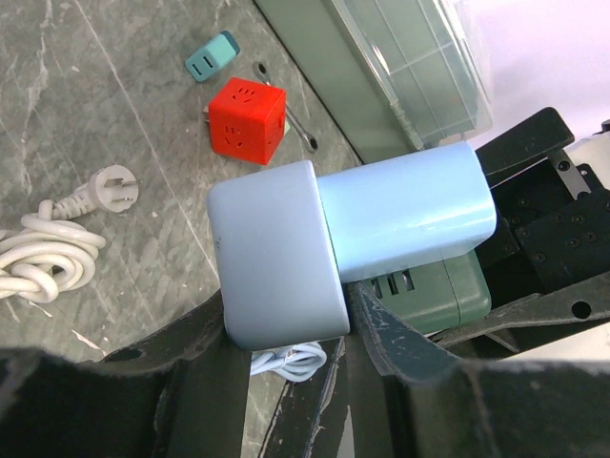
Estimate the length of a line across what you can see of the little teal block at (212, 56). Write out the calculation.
Physical span ≈ 5.8 cm
Edge pixels: (190, 74), (235, 39)
Apparent span = √((235 - 190)² + (74 - 39)²) = 57 px
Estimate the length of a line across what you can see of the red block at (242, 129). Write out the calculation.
Physical span ≈ 7.7 cm
Edge pixels: (236, 157), (255, 82)
Apparent span = √((255 - 236)² + (157 - 82)²) = 77 px
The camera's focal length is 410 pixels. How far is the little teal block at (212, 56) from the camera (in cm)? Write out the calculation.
Distance from the camera = focal length · physical span / apparent span = 410 · 5.8 / 57 = 41.7 cm
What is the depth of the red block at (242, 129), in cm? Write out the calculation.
Distance from the camera = focal length · physical span / apparent span = 410 · 7.7 / 77 = 41.0 cm
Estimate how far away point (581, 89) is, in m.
0.687
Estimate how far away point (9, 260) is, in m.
0.239
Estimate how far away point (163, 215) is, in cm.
36.9
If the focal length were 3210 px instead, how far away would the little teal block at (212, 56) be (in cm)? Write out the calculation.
Distance from the camera = focal length · physical span / apparent span = 3210 · 5.8 / 57 = 326.6 cm
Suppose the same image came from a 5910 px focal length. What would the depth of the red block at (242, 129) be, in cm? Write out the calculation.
Distance from the camera = focal length · physical span / apparent span = 5910 · 7.7 / 77 = 591.0 cm
